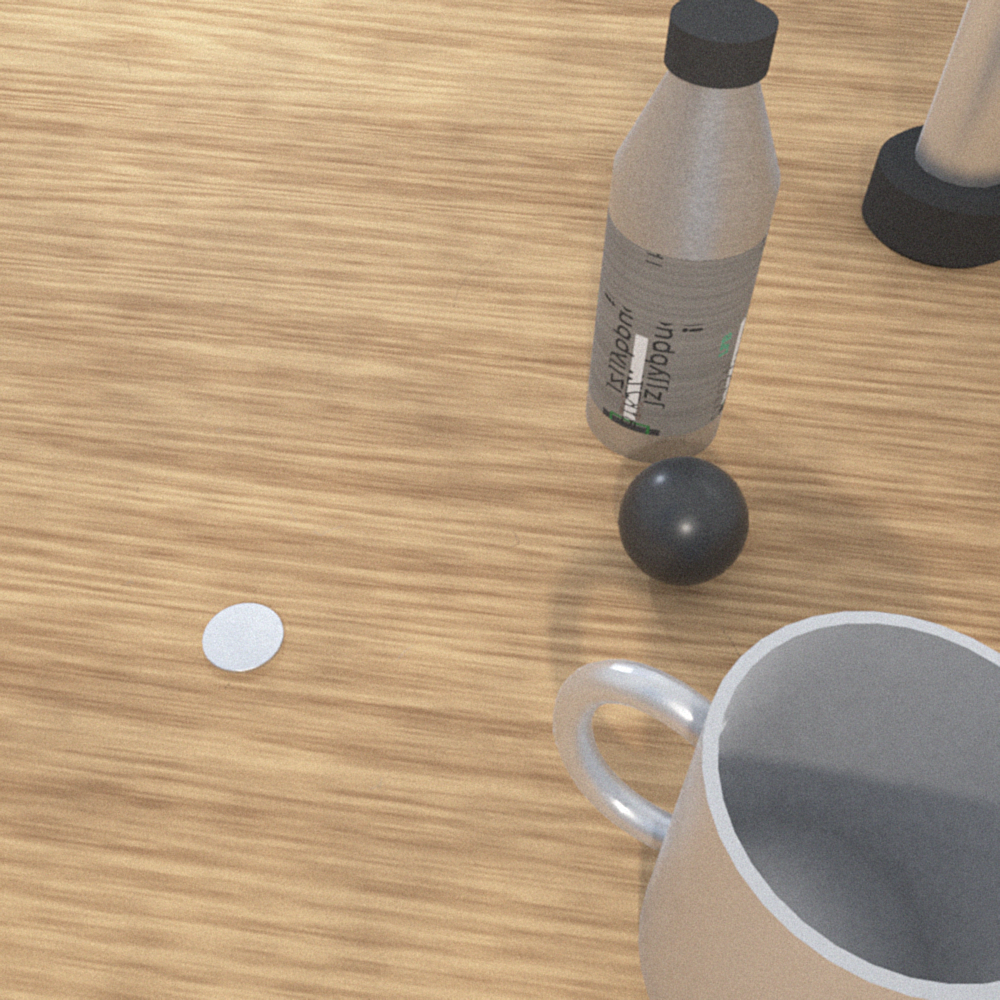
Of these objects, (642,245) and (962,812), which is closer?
(962,812)

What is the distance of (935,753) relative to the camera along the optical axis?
0.244m

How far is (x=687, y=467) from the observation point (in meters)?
0.331

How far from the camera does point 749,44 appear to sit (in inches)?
10.99

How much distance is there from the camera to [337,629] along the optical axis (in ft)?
1.111

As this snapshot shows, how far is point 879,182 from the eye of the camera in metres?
0.468

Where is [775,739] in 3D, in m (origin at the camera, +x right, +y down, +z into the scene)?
(0.069, 0.060, 0.258)

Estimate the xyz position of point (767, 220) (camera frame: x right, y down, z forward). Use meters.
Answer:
(0.083, -0.087, 0.321)

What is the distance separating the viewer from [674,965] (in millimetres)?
238

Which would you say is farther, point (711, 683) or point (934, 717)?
point (711, 683)

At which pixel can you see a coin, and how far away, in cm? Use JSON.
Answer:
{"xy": [243, 638], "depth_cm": 33.3}

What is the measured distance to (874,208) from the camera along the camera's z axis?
18.70 inches

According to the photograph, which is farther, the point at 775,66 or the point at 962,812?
the point at 775,66

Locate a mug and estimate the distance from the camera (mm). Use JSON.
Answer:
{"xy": [818, 812], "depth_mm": 288}

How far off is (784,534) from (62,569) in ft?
0.821

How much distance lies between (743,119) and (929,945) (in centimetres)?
23.0

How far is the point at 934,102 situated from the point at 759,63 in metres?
0.205

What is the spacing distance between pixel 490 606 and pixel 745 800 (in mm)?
104

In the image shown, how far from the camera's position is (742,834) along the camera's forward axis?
292mm
